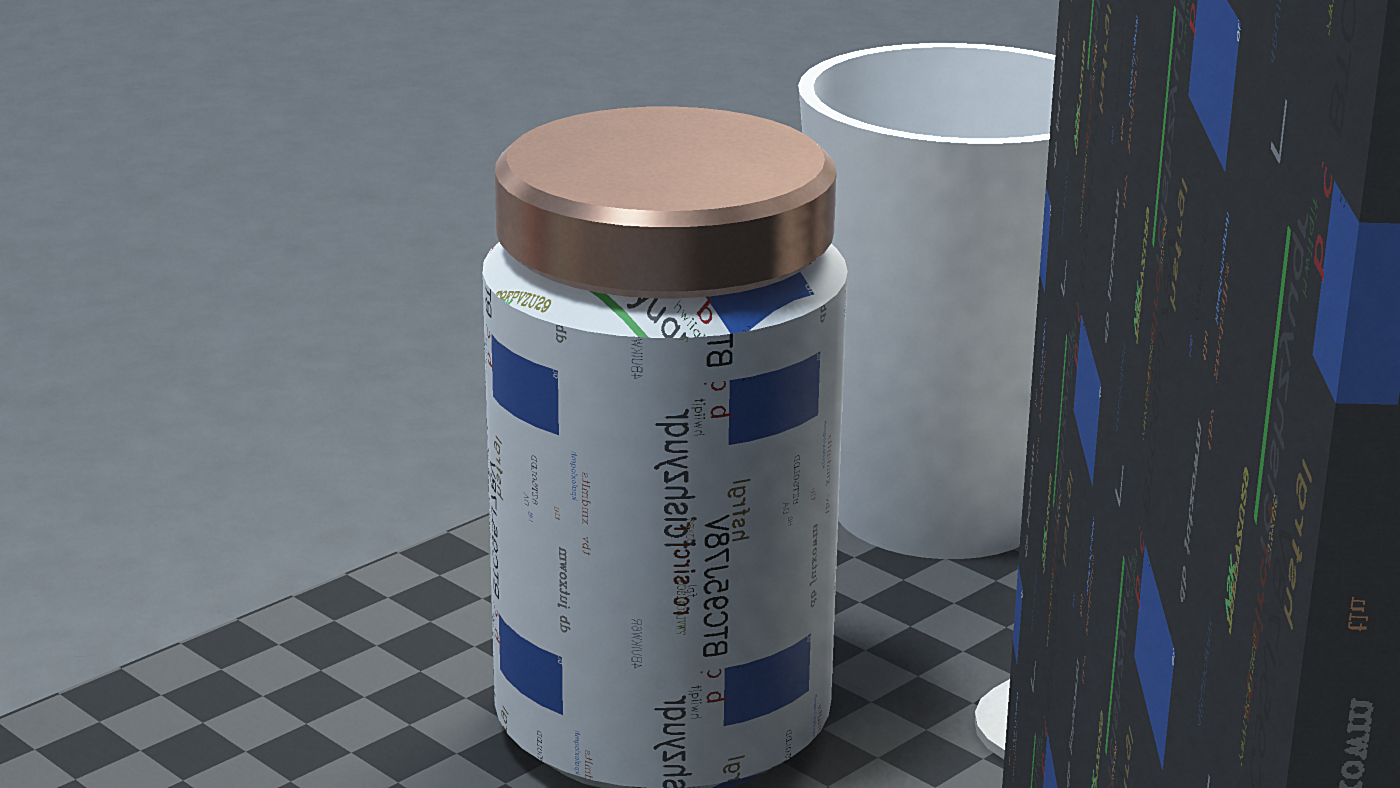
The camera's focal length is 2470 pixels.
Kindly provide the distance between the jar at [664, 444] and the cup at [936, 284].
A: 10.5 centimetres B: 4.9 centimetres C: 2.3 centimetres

A: 10.5 centimetres

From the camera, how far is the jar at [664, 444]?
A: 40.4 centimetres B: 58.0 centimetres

A: 40.4 centimetres

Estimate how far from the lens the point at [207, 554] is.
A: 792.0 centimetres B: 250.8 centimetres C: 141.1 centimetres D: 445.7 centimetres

B: 250.8 centimetres

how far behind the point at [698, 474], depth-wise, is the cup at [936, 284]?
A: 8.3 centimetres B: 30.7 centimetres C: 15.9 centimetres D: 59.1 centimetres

A: 8.3 centimetres

